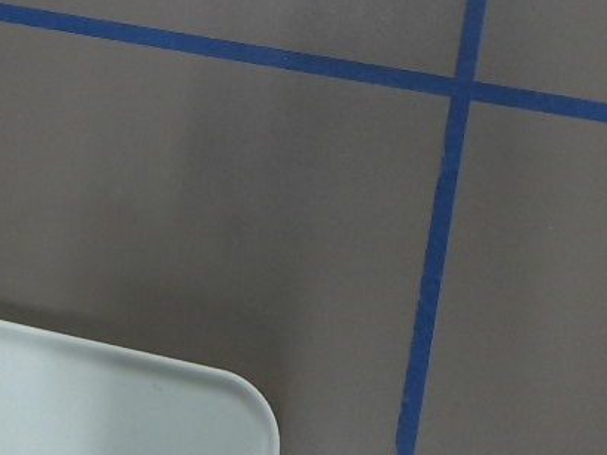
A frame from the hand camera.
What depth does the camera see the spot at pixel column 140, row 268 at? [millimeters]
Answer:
It's 355 mm away.
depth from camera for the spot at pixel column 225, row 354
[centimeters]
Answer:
Estimated at 35.4 cm.
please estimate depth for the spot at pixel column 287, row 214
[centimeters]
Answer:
Depth: 35.6 cm.
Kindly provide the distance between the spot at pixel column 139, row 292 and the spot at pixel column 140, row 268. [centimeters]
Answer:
1.2 cm
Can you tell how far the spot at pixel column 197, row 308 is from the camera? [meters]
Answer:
Looks like 0.355 m.
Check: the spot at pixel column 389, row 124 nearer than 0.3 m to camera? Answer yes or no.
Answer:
no
